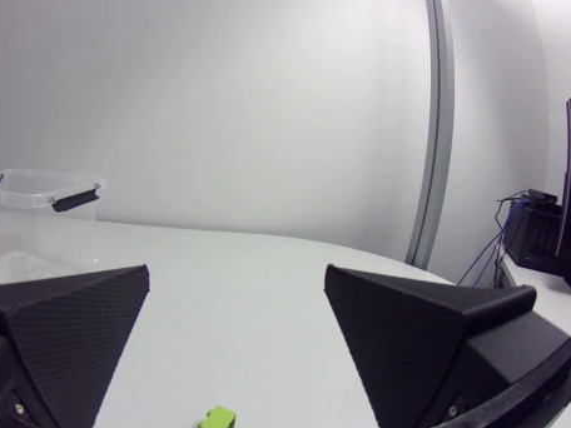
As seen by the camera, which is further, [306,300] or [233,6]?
[233,6]

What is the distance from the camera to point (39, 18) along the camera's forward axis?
0.48 metres

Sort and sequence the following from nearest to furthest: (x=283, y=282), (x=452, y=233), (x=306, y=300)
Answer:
1. (x=306, y=300)
2. (x=283, y=282)
3. (x=452, y=233)

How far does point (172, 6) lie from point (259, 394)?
0.91 m

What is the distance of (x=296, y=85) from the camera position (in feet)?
2.48

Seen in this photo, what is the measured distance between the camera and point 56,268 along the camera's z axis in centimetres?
31.4

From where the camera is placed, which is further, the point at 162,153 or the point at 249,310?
the point at 162,153

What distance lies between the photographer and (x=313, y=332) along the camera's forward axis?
39.1 cm

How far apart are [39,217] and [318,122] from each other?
2.383 ft

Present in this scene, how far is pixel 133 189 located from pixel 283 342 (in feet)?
1.99

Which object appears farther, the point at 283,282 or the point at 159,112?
the point at 159,112

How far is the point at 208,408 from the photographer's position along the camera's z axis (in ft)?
0.75

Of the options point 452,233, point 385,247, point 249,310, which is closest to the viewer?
point 249,310

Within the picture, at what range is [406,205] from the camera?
0.94m

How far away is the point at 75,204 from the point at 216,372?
0.29 meters

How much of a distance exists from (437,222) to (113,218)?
899 mm

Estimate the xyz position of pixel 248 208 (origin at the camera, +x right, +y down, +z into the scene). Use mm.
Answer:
(-105, -16, 811)

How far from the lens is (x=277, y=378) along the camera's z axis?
29.2cm

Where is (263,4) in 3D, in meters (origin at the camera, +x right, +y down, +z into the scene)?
(-0.040, -0.611, 0.669)

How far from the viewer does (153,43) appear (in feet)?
2.06

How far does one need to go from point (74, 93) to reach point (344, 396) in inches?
36.85

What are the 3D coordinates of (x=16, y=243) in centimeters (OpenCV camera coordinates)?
(-36.3, 4.8, 26.0)

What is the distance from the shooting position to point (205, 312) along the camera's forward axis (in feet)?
1.31
